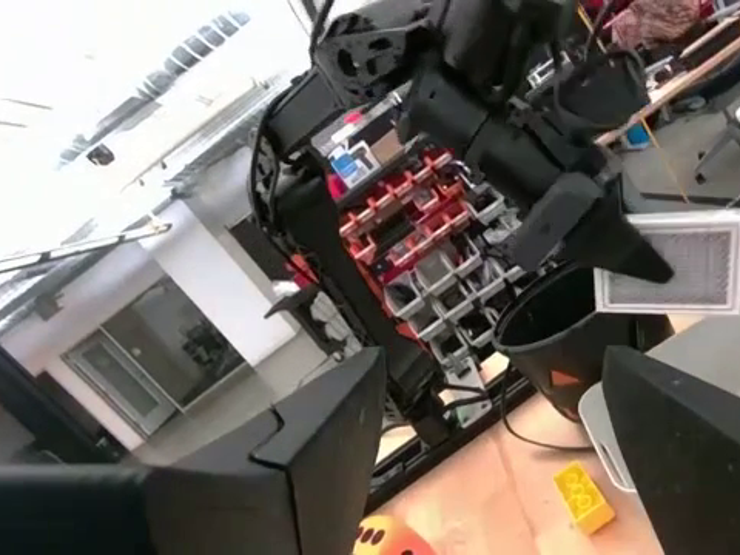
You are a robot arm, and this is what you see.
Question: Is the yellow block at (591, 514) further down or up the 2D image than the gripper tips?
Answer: down

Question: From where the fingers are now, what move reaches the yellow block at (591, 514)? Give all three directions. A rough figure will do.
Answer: 11 cm to the right / 28 cm down / 23 cm forward

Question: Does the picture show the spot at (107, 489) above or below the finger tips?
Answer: below

